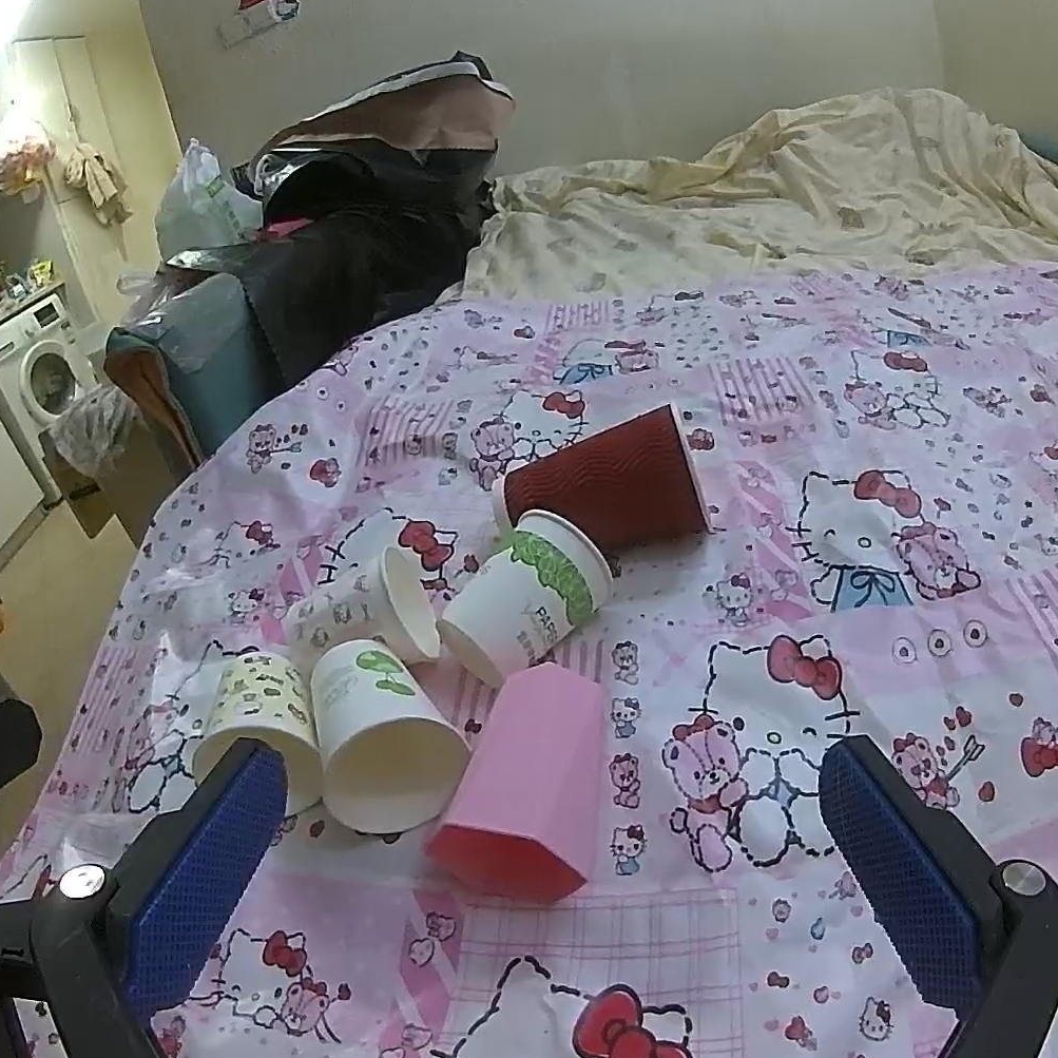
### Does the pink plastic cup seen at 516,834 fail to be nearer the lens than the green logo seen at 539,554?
No.

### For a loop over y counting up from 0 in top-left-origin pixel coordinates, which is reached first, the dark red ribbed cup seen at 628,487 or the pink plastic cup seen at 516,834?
The dark red ribbed cup.

